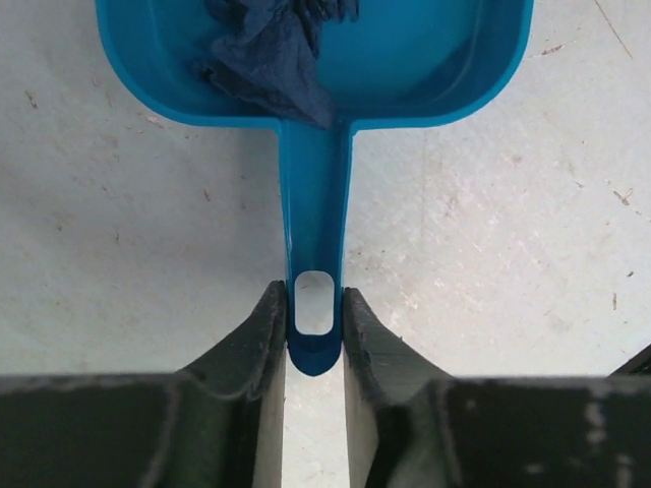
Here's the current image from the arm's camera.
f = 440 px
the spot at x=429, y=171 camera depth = 15.0 cm
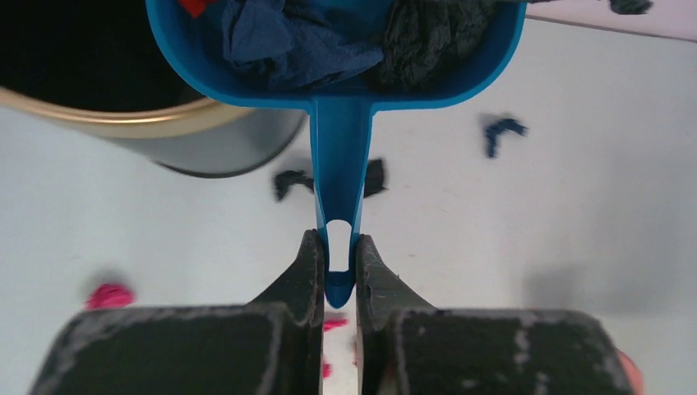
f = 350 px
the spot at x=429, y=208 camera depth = 46.7 cm
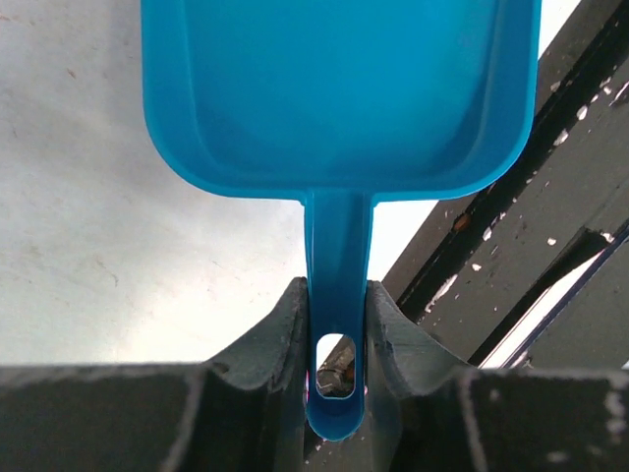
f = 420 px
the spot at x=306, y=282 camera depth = 13.4 cm
